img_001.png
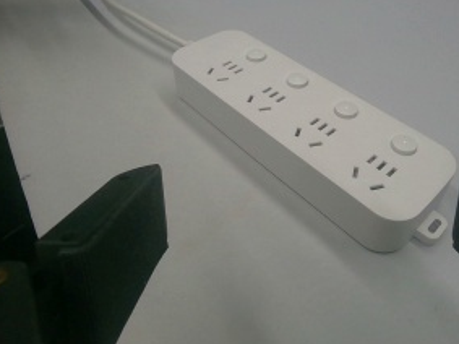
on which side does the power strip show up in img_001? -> right
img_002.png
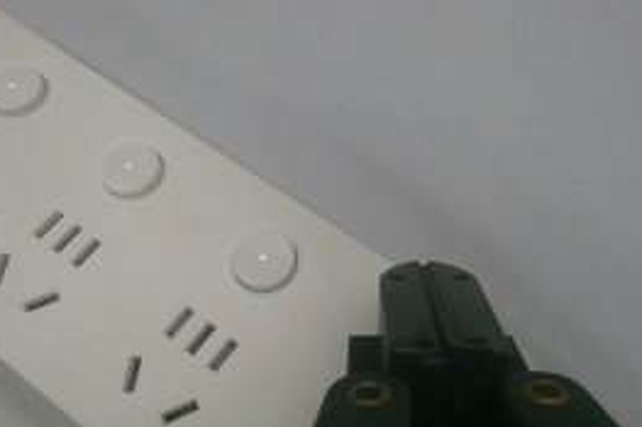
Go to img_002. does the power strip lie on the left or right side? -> left
